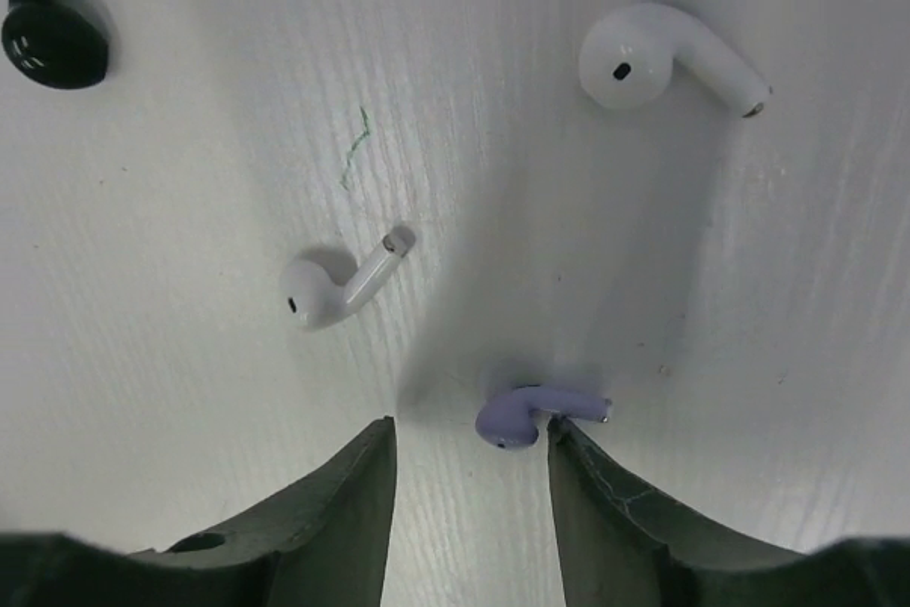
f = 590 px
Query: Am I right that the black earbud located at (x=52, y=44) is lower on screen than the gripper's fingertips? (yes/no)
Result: No.
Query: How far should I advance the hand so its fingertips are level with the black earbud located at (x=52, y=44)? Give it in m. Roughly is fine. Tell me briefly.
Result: 0.04 m from the fingertips.
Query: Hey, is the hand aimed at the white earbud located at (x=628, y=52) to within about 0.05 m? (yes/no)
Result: no
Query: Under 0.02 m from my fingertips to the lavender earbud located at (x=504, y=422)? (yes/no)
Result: yes
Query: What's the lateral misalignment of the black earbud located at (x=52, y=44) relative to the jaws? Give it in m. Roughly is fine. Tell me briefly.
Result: Probably 0.08 m to the left.
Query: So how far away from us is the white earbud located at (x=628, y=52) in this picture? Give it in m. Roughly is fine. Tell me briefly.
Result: 0.10 m.
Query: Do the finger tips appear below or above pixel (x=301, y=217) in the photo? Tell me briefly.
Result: The finger tips appear below pixel (x=301, y=217) in the photo.
